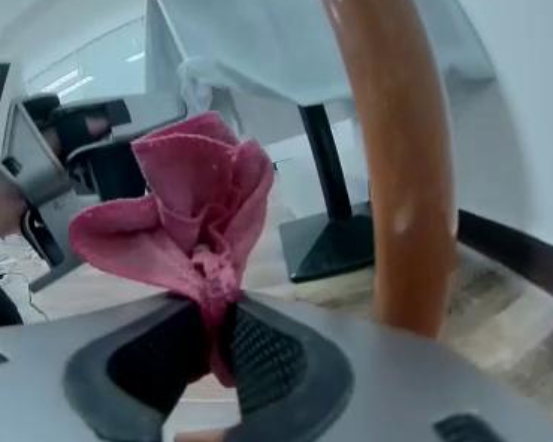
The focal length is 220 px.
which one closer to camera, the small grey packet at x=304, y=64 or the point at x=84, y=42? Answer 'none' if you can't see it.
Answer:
none
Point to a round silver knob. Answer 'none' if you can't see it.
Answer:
none
Find the distance between the point at x=57, y=36 and the camera.
Answer:
134.9 cm
Distance between the point at x=15, y=176 and the point at x=211, y=214 please
Answer:
11.7 cm
At which pixel can you see any cloth, and how far away, in cm? Answer 'none' if you can't see it.
Answer:
x=184, y=205, 9.3 cm
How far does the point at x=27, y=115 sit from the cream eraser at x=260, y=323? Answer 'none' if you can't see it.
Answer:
none
